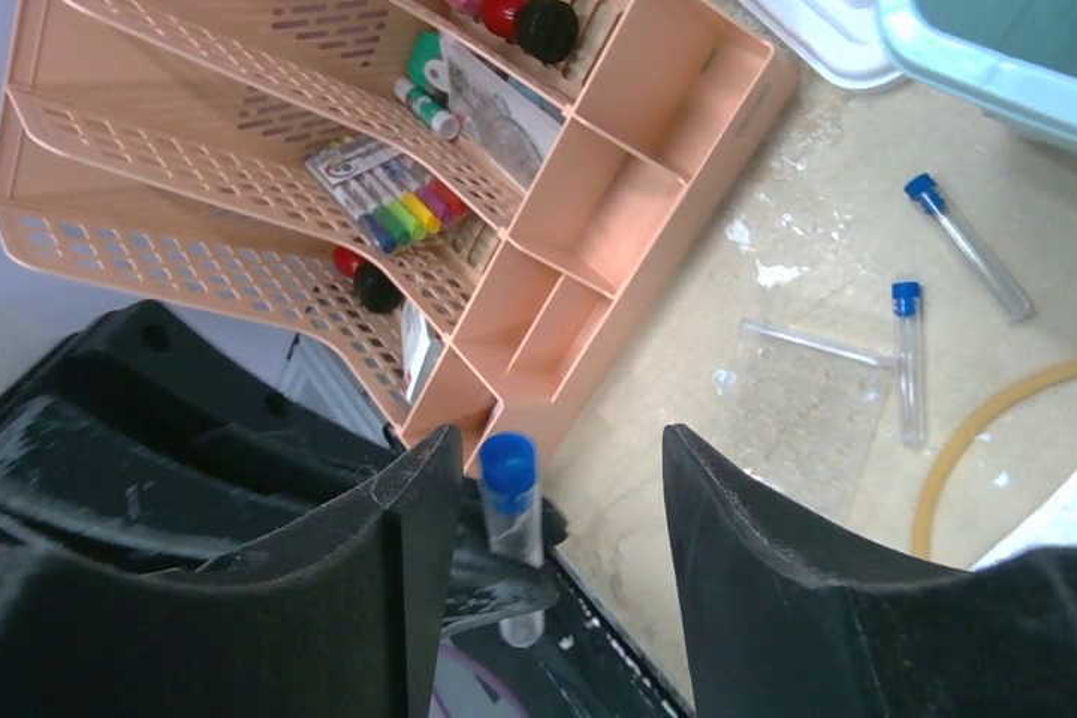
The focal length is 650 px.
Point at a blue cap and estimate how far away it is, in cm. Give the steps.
Pixel: (510, 477)
Endpoints: (507, 433), (507, 515)
Apparent span = 515 − 433 = 82 px
Actual span ≈ 1.9 cm
Depth = focal length × actual span ÷ apparent span = 650 × 1.9 ÷ 82 = 15.1 cm
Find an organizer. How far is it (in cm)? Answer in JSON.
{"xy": [175, 100], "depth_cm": 45.8}
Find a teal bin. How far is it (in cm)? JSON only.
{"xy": [1011, 63], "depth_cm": 18.8}
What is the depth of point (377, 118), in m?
0.47
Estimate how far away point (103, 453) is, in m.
0.13
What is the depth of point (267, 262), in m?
0.55
